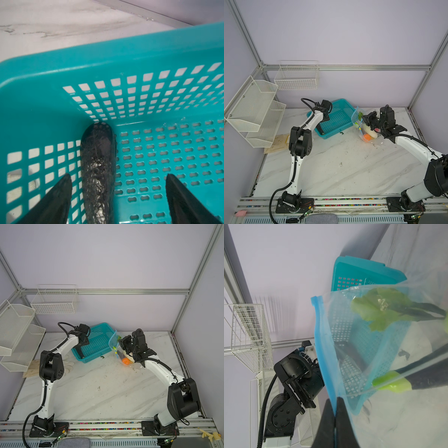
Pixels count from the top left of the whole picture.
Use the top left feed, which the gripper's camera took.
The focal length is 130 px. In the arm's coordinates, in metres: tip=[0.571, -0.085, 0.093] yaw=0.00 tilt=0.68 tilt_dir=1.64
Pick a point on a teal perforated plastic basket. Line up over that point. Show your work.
Teal perforated plastic basket: pixel (118, 52)
Going straight down, the gripper lands at: (121, 165)
Gap right in the image ≈ 0.002 m
Gap up in the image ≈ 0.072 m
Image right, in the arm's axes = (cos(yaw), sin(yaw)) = (cos(0.00), sin(0.00)) = (1.000, 0.000)
Image up, in the arm's axes = (-sin(yaw), cos(yaw)) = (0.000, 1.000)
Move = gap right × image right + gap up × image up = 0.002 × (1.000, 0.000) + 0.072 × (0.000, 1.000) = (0.002, 0.072) m
New position = tip + move = (0.571, -0.085) + (0.002, 0.072) = (0.573, -0.013) m
Distance to move = √(0.002² + 0.072²) = 0.072 m
Lined up to begin with (within 0.02 m)? 0.072 ≥ 0.02, so no
